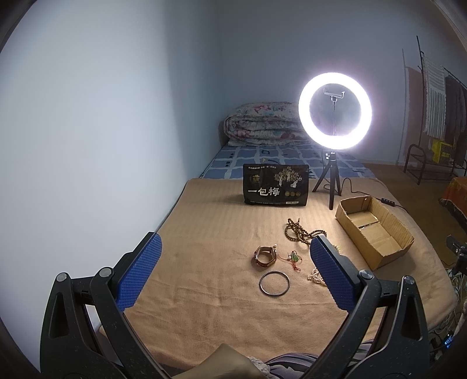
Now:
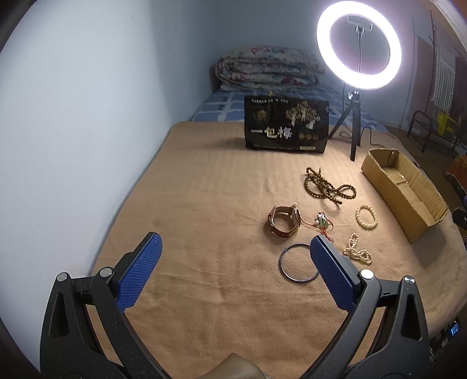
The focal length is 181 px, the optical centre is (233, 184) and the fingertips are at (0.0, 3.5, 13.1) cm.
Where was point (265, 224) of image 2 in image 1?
[252, 258]
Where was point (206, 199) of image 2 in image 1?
[212, 241]
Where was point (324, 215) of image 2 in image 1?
[296, 252]
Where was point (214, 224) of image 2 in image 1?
[216, 257]
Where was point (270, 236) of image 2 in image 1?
[255, 266]
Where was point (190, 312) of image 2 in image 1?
[198, 311]
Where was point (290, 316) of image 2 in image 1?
[264, 317]
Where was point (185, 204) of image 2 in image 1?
[196, 243]
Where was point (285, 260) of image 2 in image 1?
[264, 281]
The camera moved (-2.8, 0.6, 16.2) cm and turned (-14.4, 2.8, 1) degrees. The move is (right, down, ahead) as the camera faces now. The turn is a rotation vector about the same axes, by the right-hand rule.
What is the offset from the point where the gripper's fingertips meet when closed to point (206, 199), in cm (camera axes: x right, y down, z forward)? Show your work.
Same point in image 1: (212, 241)
Lens distortion: small
Corrected for the turn = (212, 241) rotated by (14.4, -2.8, -1) degrees = (205, 194)
Shift in y = 194 - 199 = -5 px, too small to triangulate
Depth by eye ≈ 36.8 cm
Right of the camera = (x - centre x) × depth / focal length = (206 - 233) × 36.8 / 181 = -5.5 cm
Down from the camera = (y - centre y) × depth / focal length = (199 - 184) × 36.8 / 181 = 3.0 cm
From the fingertips = (right, down, depth) - fingertips = (-5.5, 3.0, 36.8) - (0.0, 3.5, 13.1) = (-5.5, -0.5, 23.7) cm
Would the fingertips close on that exact spot? no
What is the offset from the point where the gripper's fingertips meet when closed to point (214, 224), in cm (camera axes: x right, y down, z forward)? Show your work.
Same point in image 1: (216, 257)
Lens distortion: too large to triangulate
Depth by eye ≈ 32.2 cm
Right of the camera ≈ -3.6 cm
Down from the camera ≈ 7.3 cm
From the fingertips = (right, down, depth) - fingertips = (-3.6, 7.3, 32.2) - (0.0, 3.5, 13.1) = (-3.6, 3.8, 19.1) cm
Would the fingertips close on that exact spot? no
